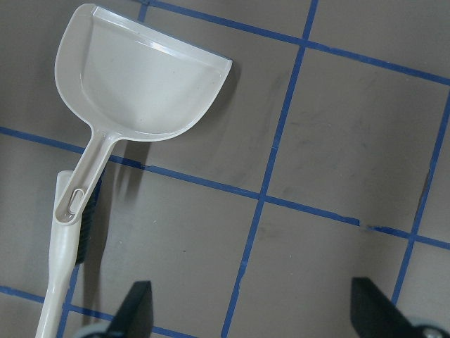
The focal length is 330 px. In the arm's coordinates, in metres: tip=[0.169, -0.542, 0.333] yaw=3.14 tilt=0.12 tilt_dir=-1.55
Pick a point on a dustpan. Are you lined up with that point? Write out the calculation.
Dustpan: at (138, 84)
Spot straight below the gripper: (236, 213)
Error right in the picture ≈ -0.142 m
Error up in the picture ≈ 0.195 m
Picture right, in the arm's axes = (cos(yaw), sin(yaw)) = (cos(3.14), sin(3.14)) = (-1.000, 0.002)
Picture up, in the arm's axes = (-sin(yaw), cos(yaw)) = (-0.002, -1.000)
Move = error right × picture right + error up × picture up = -0.142 × (-1.000, 0.002) + 0.195 × (-0.002, -1.000) = (0.142, -0.195) m
Target = tip + move = (0.169, -0.542) + (0.142, -0.195) = (0.311, -0.737) m
Length of the move = √(0.142² + (-0.195)²) = 0.241 m
Lined up (within 0.02 m)? 0.241 ≥ 0.02, so no
